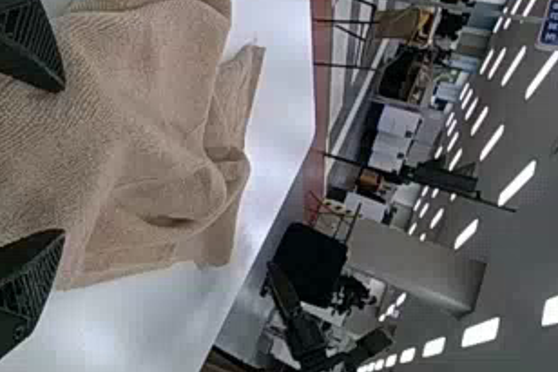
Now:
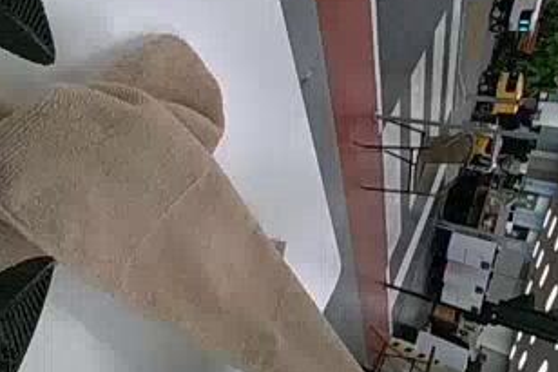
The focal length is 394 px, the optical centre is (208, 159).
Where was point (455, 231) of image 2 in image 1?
[387, 104]
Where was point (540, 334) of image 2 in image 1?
[444, 187]
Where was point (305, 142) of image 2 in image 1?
[304, 7]
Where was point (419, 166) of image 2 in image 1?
[368, 40]
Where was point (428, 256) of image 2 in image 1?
[361, 128]
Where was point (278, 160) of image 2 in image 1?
[282, 25]
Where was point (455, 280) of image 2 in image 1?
[382, 148]
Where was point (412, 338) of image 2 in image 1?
[341, 198]
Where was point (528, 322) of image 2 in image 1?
[437, 179]
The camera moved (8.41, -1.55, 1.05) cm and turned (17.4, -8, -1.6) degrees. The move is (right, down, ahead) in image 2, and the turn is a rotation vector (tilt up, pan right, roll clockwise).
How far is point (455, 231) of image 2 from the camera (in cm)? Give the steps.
Same point in image 1: (387, 104)
Lens distortion: small
With the camera's turn undone = (387, 104) rotated by (-17.4, 8, 1.6) degrees = (460, 232)
Disparity in x = 460 - 455 = 5 px, too small to triangulate
Depth ~ 761.9 cm
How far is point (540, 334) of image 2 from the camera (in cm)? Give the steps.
Same point in image 1: (444, 187)
Lens distortion: small
With the camera's turn undone = (444, 187) rotated by (-17.4, 8, 1.6) degrees = (547, 333)
Disparity in x = 547 - 540 = 7 px, too small to triangulate
Depth ~ 421.8 cm
